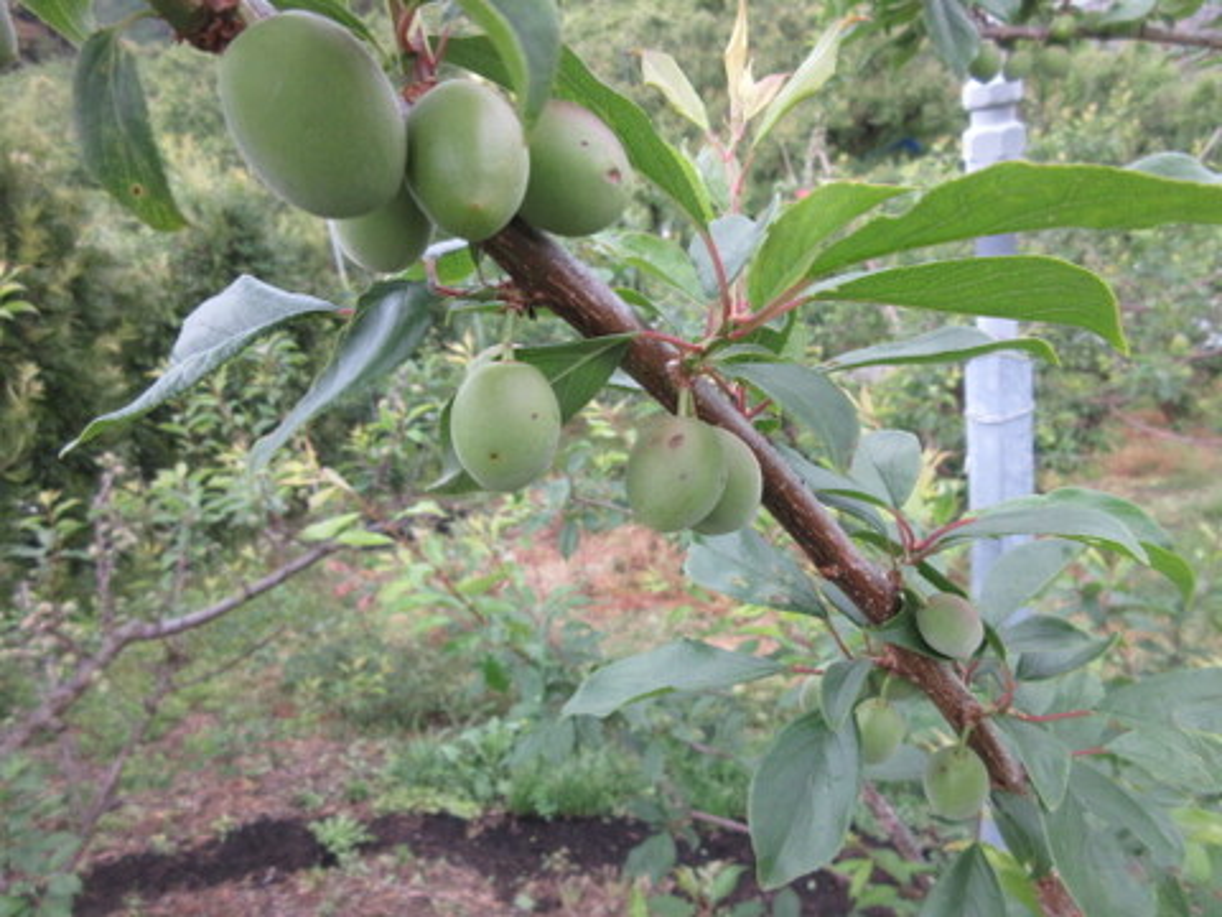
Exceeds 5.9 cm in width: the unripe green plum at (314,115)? No
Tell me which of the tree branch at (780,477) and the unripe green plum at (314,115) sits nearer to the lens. unripe green plum
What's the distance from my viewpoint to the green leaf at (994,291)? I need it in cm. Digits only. 21.9
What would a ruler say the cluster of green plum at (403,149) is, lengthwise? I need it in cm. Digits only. 7.8
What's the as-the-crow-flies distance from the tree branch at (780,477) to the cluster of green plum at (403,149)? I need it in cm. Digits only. 12.9
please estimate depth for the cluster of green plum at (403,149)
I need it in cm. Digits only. 21.0
